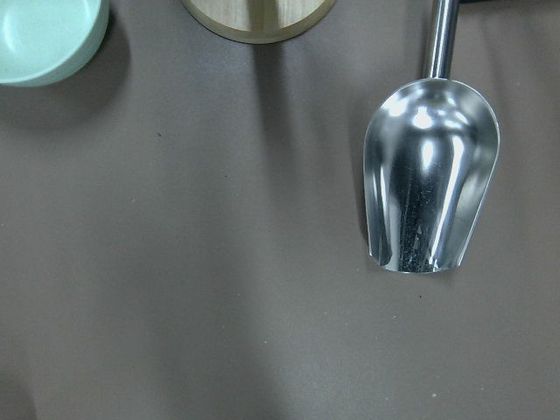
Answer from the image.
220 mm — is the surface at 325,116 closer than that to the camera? no
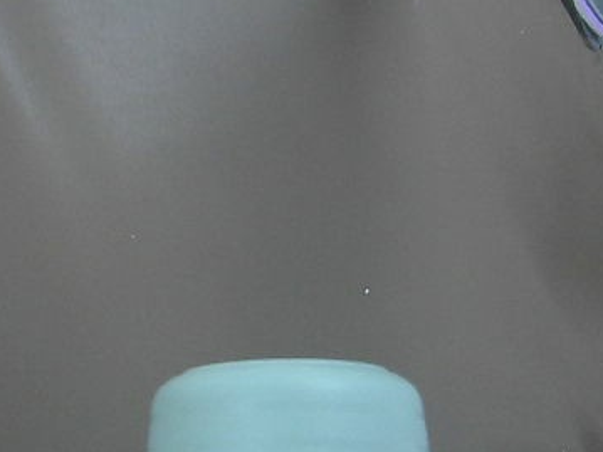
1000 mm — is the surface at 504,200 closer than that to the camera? yes
